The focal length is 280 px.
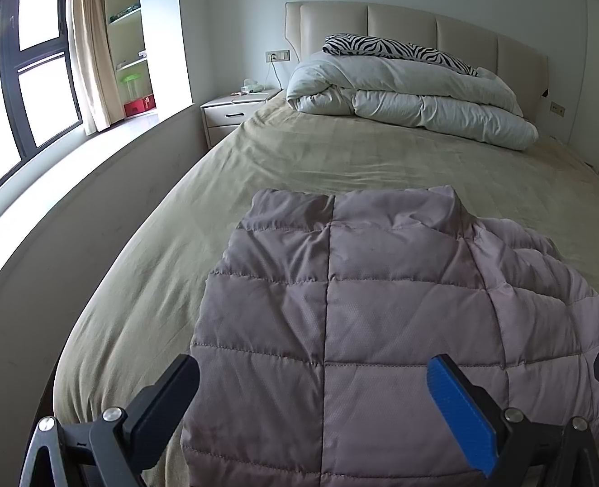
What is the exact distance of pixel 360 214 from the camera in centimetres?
30.0

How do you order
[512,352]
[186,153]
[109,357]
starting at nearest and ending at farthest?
[512,352] → [109,357] → [186,153]

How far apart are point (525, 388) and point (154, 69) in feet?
7.116

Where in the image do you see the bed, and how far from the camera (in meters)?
[356,160], 0.615 meters

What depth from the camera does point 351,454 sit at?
0.136m

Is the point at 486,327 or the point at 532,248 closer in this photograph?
the point at 486,327

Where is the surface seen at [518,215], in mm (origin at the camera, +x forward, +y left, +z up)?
(457, -466, 75)

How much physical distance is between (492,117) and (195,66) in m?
1.745

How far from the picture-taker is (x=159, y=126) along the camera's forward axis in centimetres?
128.4

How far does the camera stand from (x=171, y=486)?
0.517 ft

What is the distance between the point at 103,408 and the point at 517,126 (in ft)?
4.175

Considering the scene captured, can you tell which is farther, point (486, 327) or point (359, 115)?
point (359, 115)

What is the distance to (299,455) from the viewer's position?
142 mm

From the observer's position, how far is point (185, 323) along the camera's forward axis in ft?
0.958

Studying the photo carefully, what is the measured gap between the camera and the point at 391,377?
0.164 meters

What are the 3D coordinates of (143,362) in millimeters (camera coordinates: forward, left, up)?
(250, 175, -125)

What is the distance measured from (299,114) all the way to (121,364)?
0.930 metres

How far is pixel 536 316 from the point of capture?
16.8 cm
